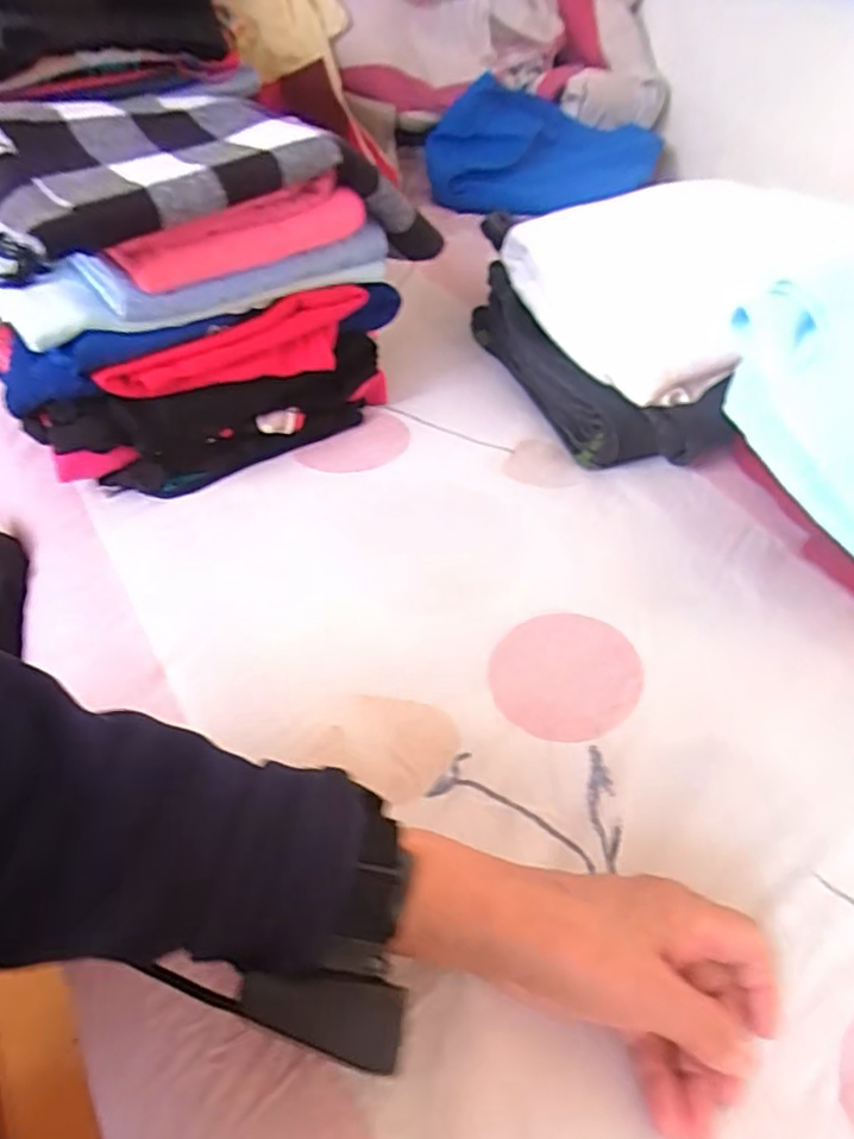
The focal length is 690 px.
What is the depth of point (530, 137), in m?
0.969
